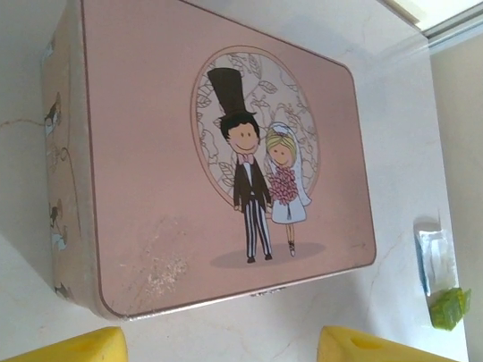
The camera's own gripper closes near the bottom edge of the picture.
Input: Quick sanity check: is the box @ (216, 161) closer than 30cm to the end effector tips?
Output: Yes.
